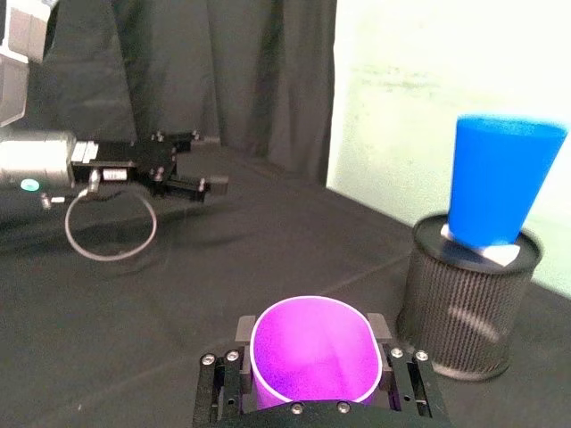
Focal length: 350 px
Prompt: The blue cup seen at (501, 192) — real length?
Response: 91 millimetres

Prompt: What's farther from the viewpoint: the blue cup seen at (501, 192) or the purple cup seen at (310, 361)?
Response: the blue cup

